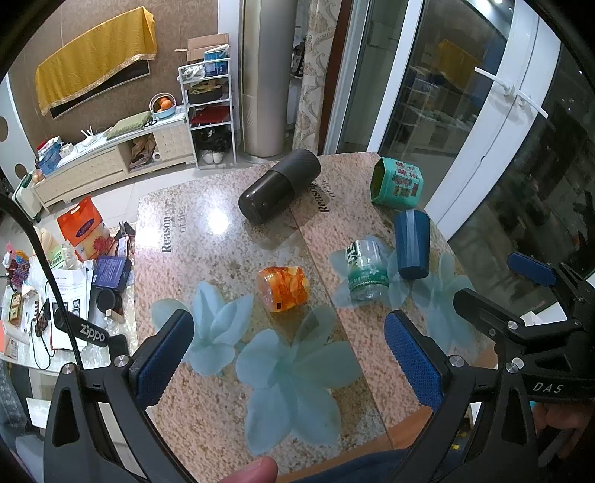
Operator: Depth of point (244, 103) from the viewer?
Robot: It's roughly 1.367 m from the lens.
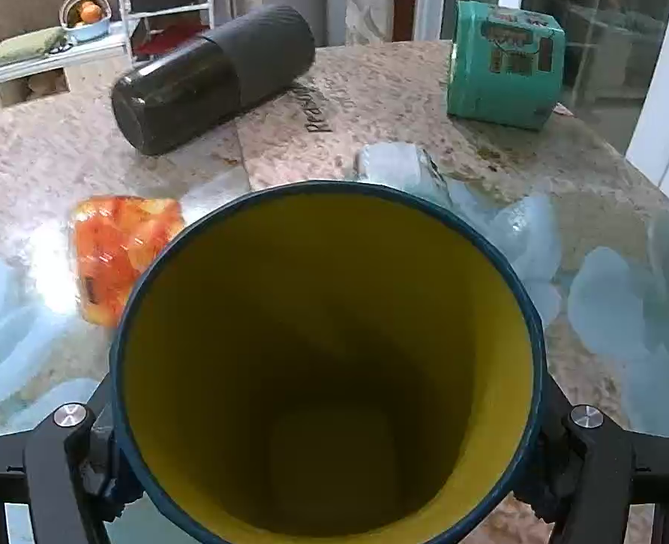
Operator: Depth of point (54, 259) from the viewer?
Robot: It's roughly 0.260 m from the lens.
